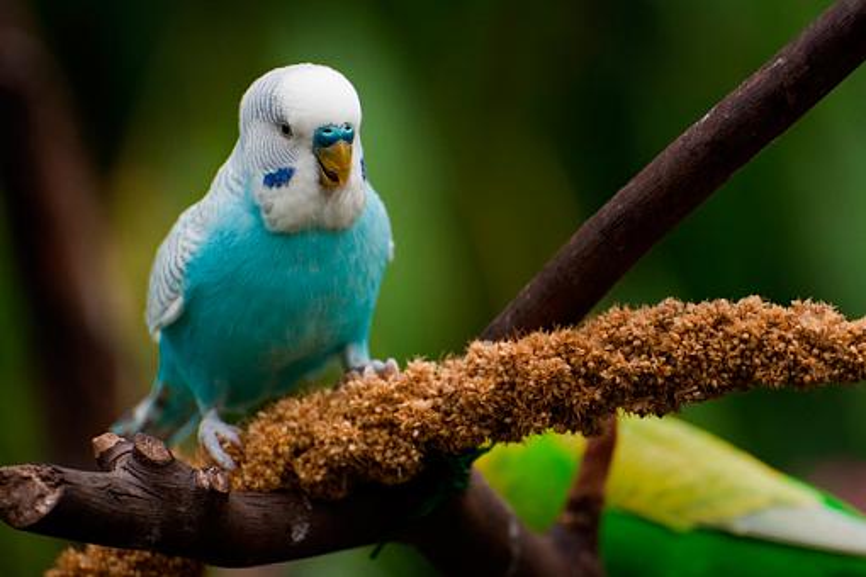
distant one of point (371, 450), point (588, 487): Point (588, 487)
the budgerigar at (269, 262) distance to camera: 42 centimetres
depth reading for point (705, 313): 37 centimetres
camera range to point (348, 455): 39 centimetres
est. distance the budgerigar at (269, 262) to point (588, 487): 10 centimetres
